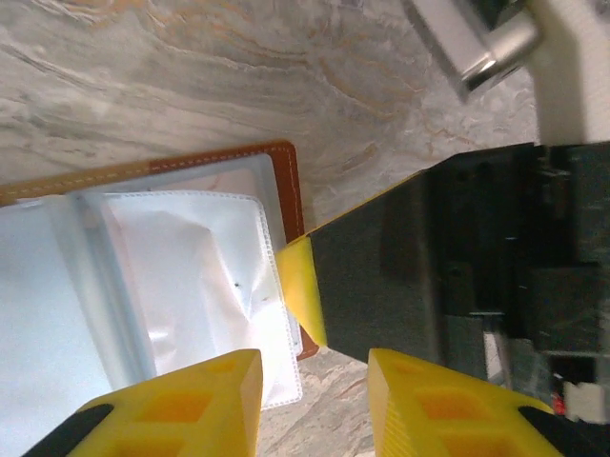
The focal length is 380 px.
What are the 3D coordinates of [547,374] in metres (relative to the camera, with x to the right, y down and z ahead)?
(0.056, 0.034, 0.087)

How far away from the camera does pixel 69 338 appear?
0.423ft

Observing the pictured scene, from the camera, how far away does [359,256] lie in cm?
10.4

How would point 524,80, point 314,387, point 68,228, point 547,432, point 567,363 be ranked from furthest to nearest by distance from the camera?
point 524,80
point 314,387
point 68,228
point 567,363
point 547,432

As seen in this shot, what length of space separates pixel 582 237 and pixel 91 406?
9.5cm

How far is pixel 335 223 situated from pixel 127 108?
8.2cm

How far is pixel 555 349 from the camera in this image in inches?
2.98

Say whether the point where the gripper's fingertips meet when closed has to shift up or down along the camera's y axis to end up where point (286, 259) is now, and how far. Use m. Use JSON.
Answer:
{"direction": "up", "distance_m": 0.025}

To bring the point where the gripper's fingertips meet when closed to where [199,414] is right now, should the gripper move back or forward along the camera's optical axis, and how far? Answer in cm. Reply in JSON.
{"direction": "back", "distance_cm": 2.5}

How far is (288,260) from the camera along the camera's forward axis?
0.121m

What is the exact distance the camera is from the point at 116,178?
12.8cm

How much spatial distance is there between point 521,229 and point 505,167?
1.6 cm

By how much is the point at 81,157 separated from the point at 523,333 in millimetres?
139

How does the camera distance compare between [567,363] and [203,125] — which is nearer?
[567,363]

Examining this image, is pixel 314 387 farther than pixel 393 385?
Yes

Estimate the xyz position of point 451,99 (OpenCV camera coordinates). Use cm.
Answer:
(8.2, -7.5, 21.6)

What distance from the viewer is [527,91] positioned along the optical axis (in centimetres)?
25.7

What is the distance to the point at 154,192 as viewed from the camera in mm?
133

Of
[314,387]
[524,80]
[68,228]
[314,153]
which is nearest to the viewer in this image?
[68,228]

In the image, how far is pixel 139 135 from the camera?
0.130 meters

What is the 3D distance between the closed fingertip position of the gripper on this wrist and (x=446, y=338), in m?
0.037

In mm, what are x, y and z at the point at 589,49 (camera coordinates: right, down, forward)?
(62, -40, 82)

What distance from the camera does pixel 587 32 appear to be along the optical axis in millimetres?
83

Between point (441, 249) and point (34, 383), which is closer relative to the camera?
point (441, 249)

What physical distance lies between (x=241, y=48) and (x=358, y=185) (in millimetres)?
84

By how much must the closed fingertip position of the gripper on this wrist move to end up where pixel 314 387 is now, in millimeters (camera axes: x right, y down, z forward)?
(1, 50, 107)
